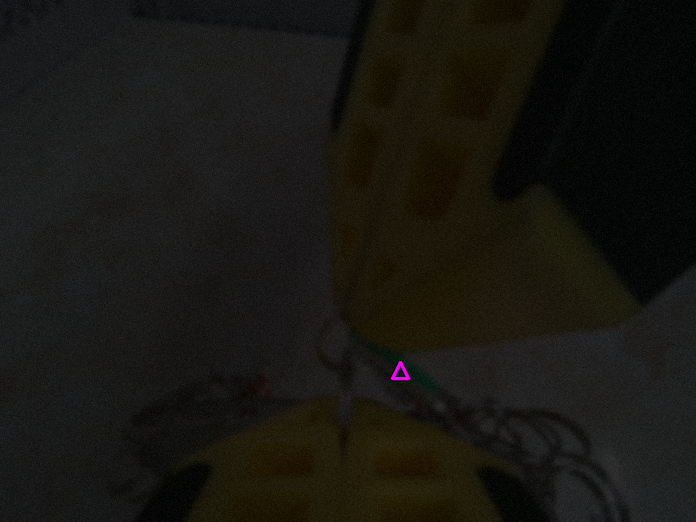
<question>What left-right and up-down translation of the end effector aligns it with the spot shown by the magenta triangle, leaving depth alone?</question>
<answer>12 mm to the right, 11 mm up.</answer>
